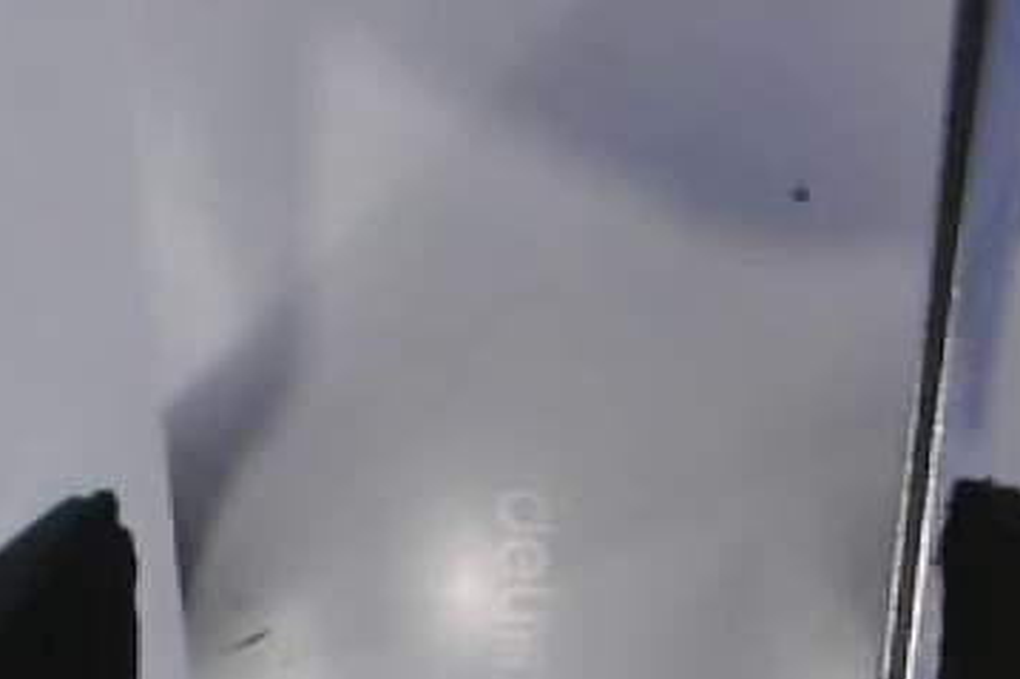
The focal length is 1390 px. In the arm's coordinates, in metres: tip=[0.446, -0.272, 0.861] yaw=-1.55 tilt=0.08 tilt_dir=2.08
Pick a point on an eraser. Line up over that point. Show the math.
Eraser: pixel (552, 367)
Spot straight below the gripper: (531, 568)
Error right in the picture ≈ 0.001 m
Error up in the picture ≈ 0.020 m
Picture right, in the arm's axes = (cos(yaw), sin(yaw)) = (cos(-1.55), sin(-1.55)) = (0.021, -1.000)
Picture up, in the arm's axes = (-sin(yaw), cos(yaw)) = (1.000, 0.021)
Move = error right × picture right + error up × picture up = 0.001 × (0.021, -1.000) + 0.020 × (1.000, 0.021) = (0.020, -0.001) m
New position = tip + move = (0.446, -0.272) + (0.020, -0.001) = (0.466, -0.273) m
Length of the move = √(0.020² + (-0.001)²) = 0.02002 m
Lined up to begin with (within 0.02 m)? 0.02002 ≥ 0.02, so no
